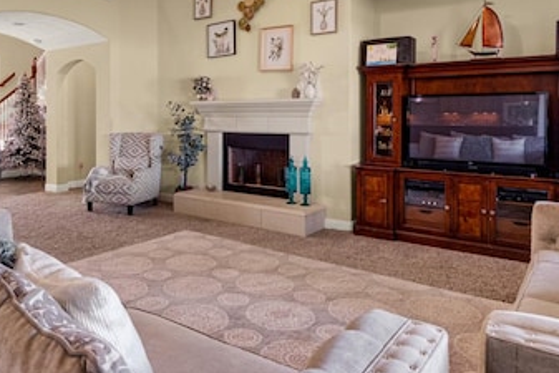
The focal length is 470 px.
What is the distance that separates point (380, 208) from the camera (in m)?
4.75

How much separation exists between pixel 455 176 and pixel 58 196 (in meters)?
4.93

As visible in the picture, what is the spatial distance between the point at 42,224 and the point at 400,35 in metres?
4.20

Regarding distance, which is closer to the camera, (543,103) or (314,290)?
(314,290)

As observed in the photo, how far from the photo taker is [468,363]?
2485 mm

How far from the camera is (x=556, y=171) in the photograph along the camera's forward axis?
4.29 metres

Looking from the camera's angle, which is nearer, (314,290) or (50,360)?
(50,360)

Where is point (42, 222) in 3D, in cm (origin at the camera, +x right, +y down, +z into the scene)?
(-252, 40, 472)

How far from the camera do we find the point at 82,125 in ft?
23.4

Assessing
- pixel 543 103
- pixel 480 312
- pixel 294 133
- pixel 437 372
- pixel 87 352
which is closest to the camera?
pixel 87 352

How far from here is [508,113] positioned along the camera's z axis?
14.2ft

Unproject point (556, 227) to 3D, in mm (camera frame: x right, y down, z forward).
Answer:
(1361, 181, 2751)

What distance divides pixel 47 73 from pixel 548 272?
261 inches

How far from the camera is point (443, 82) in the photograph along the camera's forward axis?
4523 millimetres

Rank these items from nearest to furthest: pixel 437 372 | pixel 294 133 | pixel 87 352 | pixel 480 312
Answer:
pixel 87 352, pixel 437 372, pixel 480 312, pixel 294 133

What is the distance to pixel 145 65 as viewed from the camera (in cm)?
596

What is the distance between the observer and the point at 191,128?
5696 millimetres

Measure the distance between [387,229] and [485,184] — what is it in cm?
90

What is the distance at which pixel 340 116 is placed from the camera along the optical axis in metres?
4.85

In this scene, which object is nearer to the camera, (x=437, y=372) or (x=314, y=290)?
(x=437, y=372)

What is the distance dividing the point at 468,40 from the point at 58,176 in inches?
219

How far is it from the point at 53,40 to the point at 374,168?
4619mm

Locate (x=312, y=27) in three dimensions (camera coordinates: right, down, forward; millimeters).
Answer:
(331, -1648, 4825)
